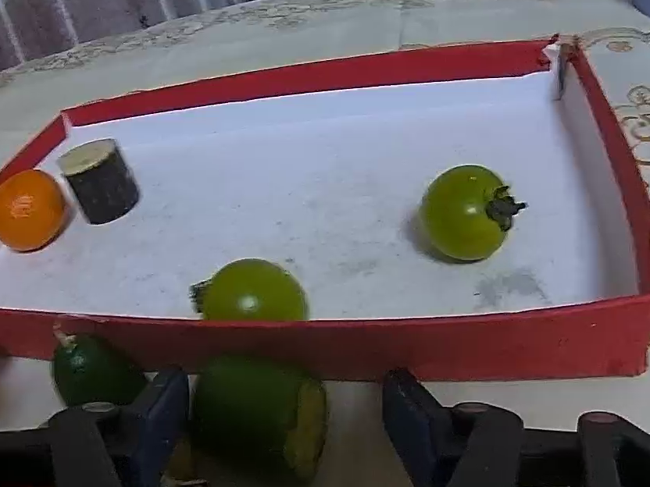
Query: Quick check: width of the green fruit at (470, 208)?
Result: About 3.3 cm
